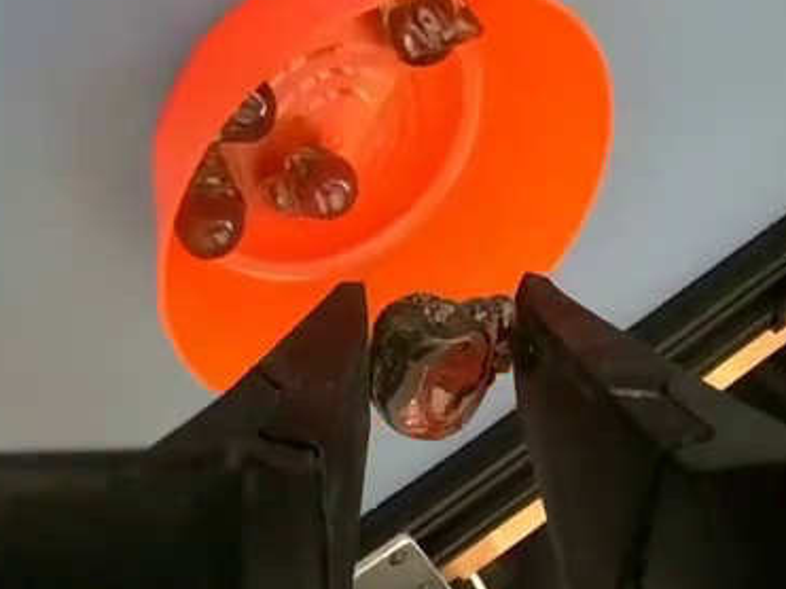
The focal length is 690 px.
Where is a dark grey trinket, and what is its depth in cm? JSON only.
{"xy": [433, 367], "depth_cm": 9.7}
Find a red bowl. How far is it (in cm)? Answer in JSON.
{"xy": [378, 149], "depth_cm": 19.6}
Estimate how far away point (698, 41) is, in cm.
24.2
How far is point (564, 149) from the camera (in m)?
0.185
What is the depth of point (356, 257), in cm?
21.2
